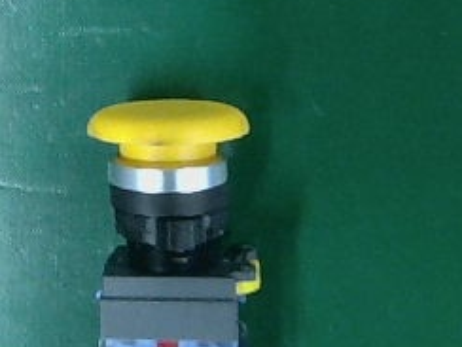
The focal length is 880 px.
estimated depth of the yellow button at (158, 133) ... 210 mm
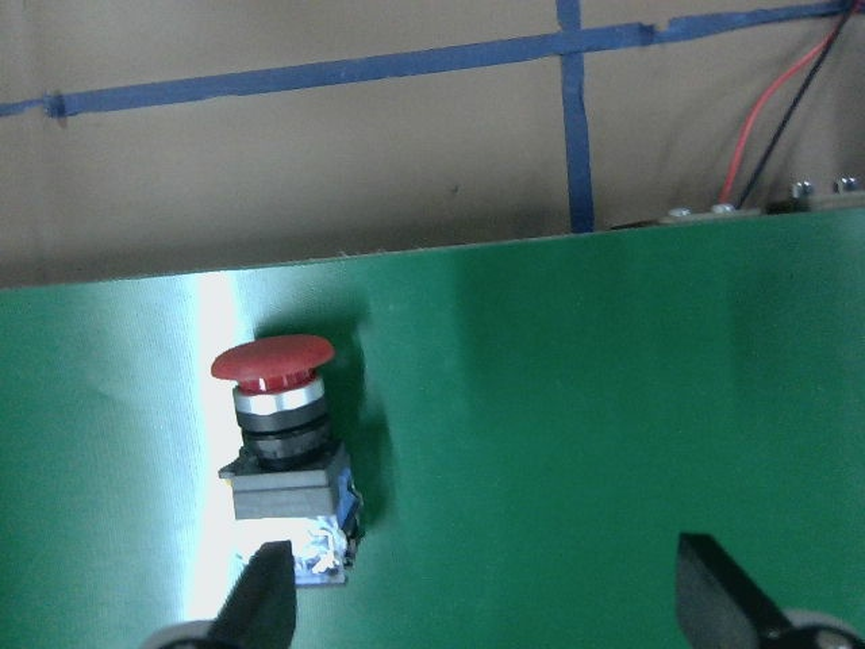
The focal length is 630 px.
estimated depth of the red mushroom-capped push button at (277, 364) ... 200 mm
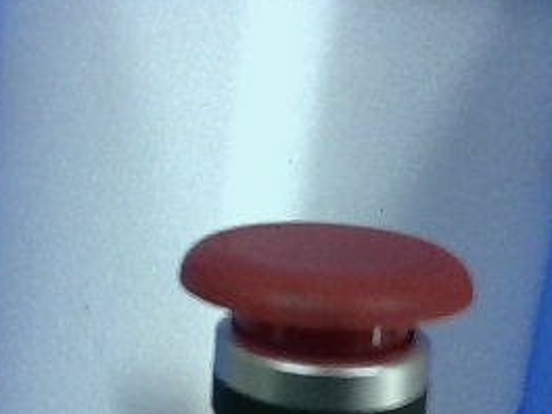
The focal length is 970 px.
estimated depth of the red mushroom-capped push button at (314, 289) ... 128 mm
